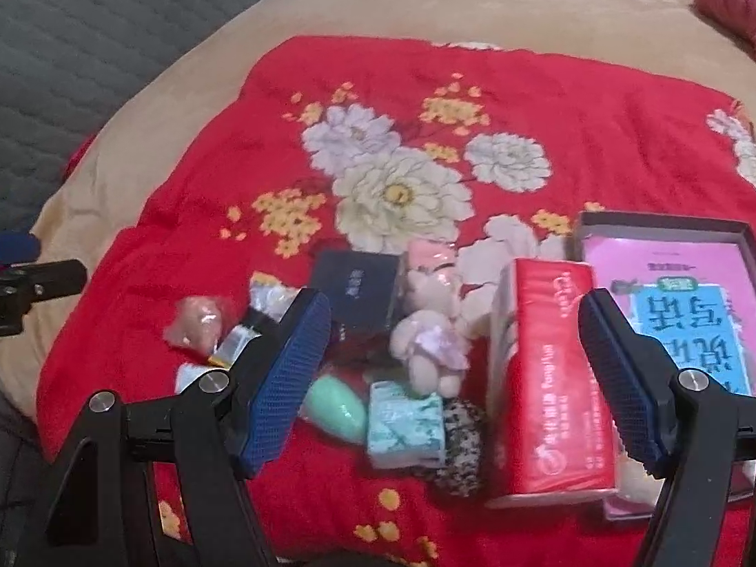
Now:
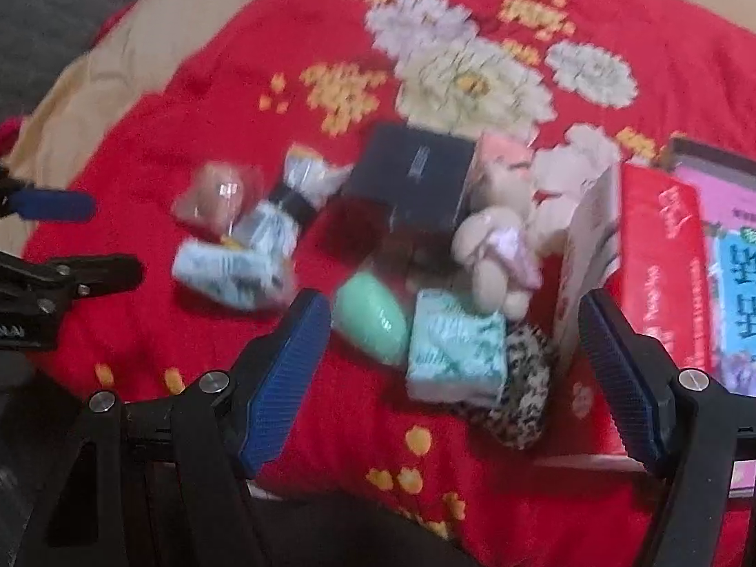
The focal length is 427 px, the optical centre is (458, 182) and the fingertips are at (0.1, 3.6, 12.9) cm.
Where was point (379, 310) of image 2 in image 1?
[341, 402]
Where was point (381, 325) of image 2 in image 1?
[343, 414]
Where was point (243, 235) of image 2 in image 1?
[226, 355]
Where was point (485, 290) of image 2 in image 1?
[419, 379]
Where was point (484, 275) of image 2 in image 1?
[416, 367]
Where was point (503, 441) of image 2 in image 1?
[450, 492]
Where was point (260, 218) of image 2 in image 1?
[237, 339]
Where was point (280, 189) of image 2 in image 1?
[250, 313]
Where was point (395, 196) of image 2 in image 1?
[339, 313]
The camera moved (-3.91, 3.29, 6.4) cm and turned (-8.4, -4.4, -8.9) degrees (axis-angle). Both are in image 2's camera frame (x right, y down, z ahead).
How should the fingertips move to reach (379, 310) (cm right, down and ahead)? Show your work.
In image 1: (341, 402)
Lens distortion: too large to triangulate
Depth by eye ≈ 24.1 cm
Right of the camera ≈ -4.7 cm
Down from the camera ≈ 7.6 cm
From the fingertips = (right, down, depth) - fingertips = (-4.7, 7.6, 24.1) - (0.1, 3.6, 12.9) = (-4.8, 4.0, 11.2) cm
Would the fingertips close on that exact spot? no
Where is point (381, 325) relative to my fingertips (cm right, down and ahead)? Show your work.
In image 1: (343, 414)
Lens distortion: too large to triangulate
Depth by eye ≈ 23.7 cm
Right of the camera ≈ -4.5 cm
Down from the camera ≈ 8.4 cm
From the fingertips = (right, down, depth) - fingertips = (-4.5, 8.4, 23.7) - (0.1, 3.6, 12.9) = (-4.6, 4.8, 10.8) cm
Would the fingertips close on that exact spot? no
